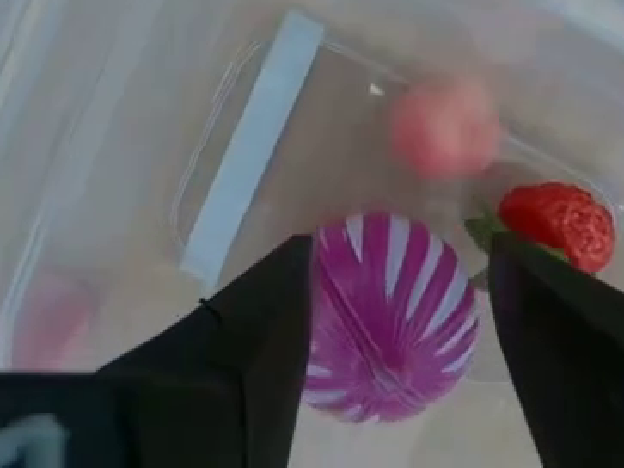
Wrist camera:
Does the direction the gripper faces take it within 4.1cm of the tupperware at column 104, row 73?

no

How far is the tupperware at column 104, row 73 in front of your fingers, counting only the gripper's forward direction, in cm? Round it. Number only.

6

